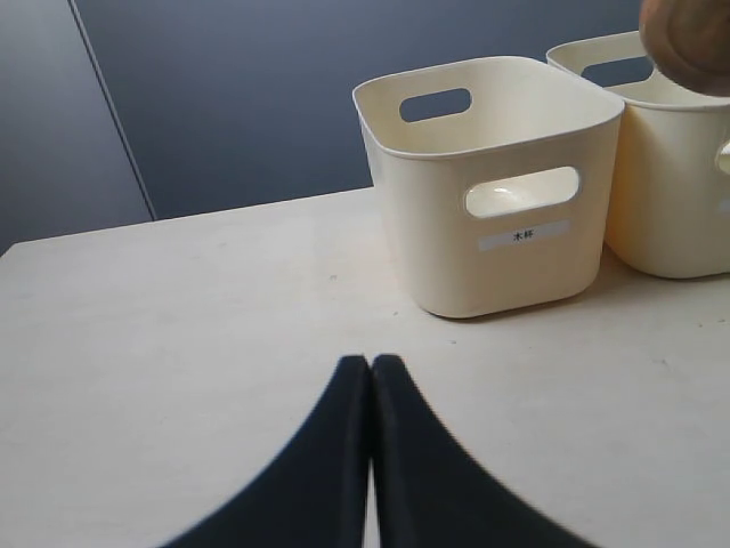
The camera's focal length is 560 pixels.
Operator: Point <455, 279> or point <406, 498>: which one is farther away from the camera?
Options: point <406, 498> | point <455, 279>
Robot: point <455, 279>
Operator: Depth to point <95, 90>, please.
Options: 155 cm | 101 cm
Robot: 101 cm
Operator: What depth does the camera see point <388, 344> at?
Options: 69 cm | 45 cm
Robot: 45 cm
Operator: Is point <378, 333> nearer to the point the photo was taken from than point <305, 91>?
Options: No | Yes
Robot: Yes
